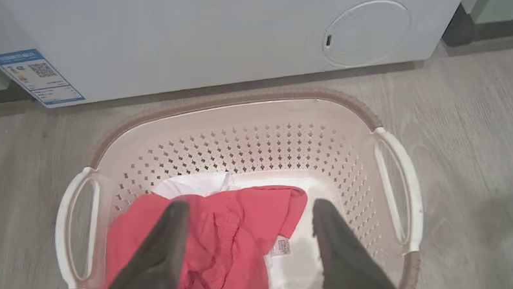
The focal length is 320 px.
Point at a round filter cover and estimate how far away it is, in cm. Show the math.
Location: (365, 31)
Edges: (324, 39), (411, 26)
Size in pixels = √((411 - 324)² + (39 - 26)²) = 88 px
Actual size ≈ 11.2 cm
Depth = focal length × actual size / size in pixels = 320 × 11.2 / 88 = 40.7 cm
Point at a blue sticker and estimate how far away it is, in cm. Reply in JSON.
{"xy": [36, 77], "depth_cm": 42.9}
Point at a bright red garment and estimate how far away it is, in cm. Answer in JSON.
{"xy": [224, 252], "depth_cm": 33.8}
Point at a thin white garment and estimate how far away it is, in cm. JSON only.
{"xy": [191, 184], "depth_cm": 40.7}
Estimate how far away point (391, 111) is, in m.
0.47
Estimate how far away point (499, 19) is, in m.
0.41
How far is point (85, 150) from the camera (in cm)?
49.4
